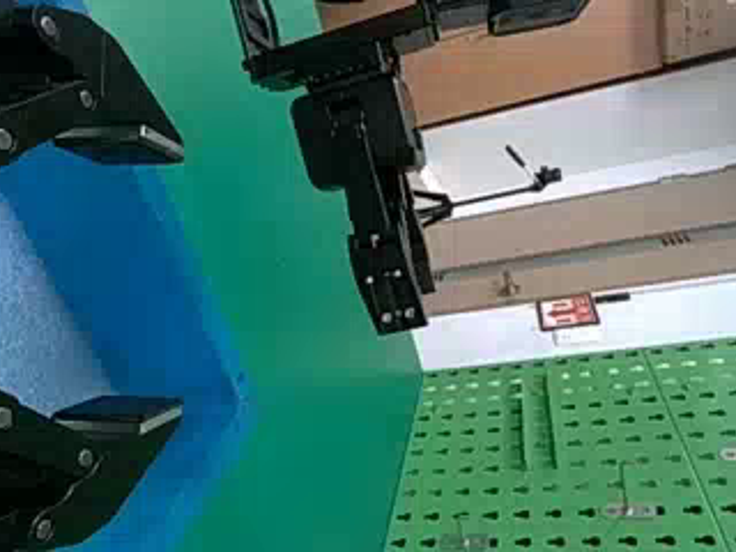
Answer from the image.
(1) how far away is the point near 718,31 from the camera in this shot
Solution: about 234 cm
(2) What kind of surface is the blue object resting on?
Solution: A smooth green surface
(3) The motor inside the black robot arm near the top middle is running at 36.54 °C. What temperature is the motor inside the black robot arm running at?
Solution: The motor is running at 36.54 °C.
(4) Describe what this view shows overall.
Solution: Two black gripper fingers reach in from the left over a blue object on a smooth green surface, with another black robot arm near the top middle. On the right, the background has a green perforated panel, a red-and-white sign and a black tripod-like stand. The room appears turned on its side.
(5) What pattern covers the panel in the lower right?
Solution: Rows of small keyhole-shaped slots
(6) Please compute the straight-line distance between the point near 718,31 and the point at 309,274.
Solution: about 270 cm
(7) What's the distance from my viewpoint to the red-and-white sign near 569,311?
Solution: about 150 cm
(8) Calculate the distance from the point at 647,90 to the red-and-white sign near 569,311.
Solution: about 170 cm
